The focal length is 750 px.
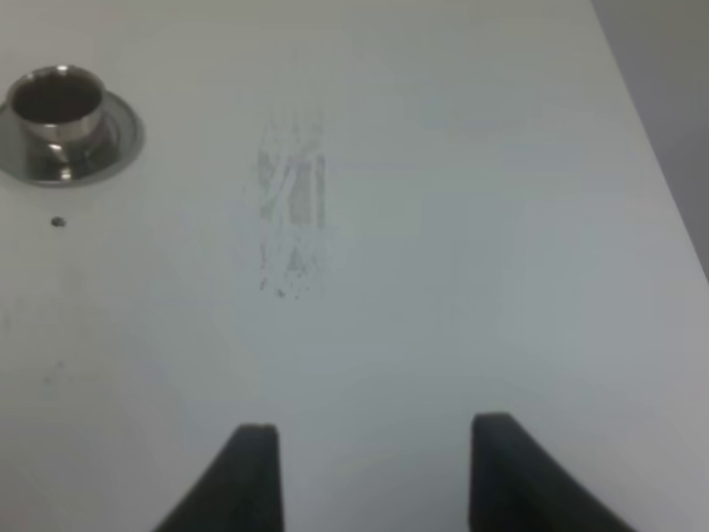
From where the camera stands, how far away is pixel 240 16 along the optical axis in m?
0.609

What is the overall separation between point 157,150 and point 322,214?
12.0 cm

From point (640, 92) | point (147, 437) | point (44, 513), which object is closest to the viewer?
point (44, 513)

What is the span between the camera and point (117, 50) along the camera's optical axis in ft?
1.848

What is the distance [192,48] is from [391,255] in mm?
243

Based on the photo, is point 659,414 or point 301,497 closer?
point 301,497

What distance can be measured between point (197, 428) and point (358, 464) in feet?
0.269

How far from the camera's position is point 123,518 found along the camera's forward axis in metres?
0.345

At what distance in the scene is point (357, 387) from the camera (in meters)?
0.402

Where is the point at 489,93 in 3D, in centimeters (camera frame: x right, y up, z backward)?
(10.2, 13.0, -57.8)

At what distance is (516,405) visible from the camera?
0.406 meters

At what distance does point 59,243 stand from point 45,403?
10.6 centimetres

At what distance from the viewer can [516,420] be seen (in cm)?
39.9

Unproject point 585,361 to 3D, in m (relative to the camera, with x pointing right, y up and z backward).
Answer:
(0.129, -0.053, -0.429)

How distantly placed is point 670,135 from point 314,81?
1.446 feet

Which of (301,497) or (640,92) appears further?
(640,92)

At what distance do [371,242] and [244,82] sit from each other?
174 millimetres

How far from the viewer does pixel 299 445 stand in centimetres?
37.7

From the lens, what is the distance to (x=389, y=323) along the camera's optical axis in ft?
1.413

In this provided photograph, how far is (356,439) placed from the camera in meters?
0.383

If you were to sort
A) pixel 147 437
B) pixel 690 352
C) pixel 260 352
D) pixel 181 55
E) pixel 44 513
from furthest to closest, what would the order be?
pixel 181 55
pixel 690 352
pixel 260 352
pixel 147 437
pixel 44 513

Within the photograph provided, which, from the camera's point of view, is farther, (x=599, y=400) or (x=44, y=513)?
(x=599, y=400)

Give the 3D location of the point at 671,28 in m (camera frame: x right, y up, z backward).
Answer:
(0.299, 0.224, -0.729)
